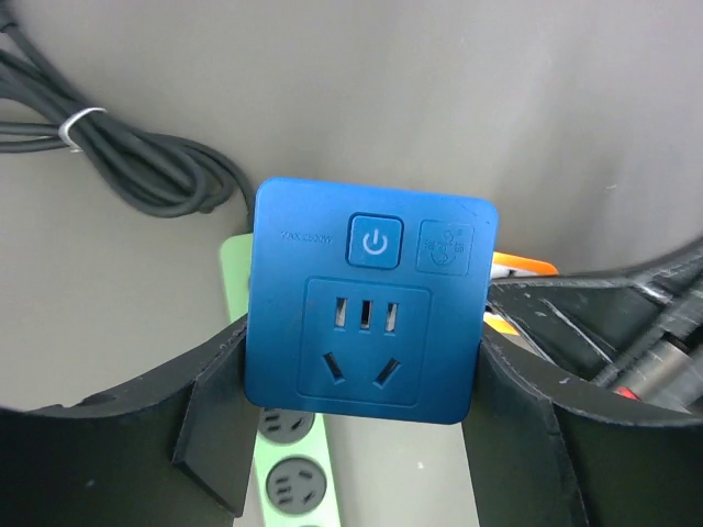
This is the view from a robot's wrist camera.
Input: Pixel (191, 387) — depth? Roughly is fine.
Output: 83 mm
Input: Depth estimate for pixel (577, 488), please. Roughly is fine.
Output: 62 mm
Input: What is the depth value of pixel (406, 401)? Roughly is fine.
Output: 109 mm
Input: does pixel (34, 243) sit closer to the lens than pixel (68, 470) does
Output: no
